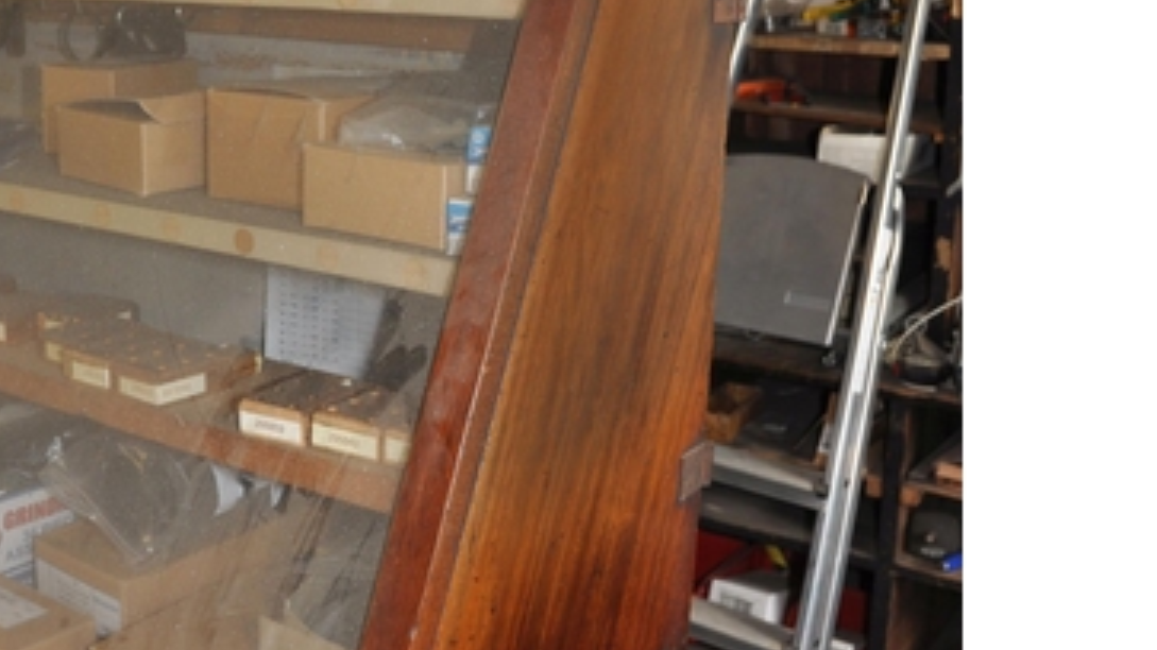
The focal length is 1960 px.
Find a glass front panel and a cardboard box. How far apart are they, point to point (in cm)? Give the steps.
Glass front panel: pixel (192, 281), depth ≈ 165.7 cm
Cardboard box: pixel (170, 578), depth ≈ 164.5 cm
Gap across the image ≈ 24.9 cm
Depth gap = 165.7 − 164.5 = 1.2 cm
Straight-line distance = √(gap across the image² + depth gap²) = √(24.9² + 1.2²) = 24.9 cm
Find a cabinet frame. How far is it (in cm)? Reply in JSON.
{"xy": [508, 380], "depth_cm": 125.7}
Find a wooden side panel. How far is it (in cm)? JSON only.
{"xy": [584, 390], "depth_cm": 135.0}
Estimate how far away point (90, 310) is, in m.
1.697
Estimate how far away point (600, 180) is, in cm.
129.8
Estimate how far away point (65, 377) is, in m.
1.624
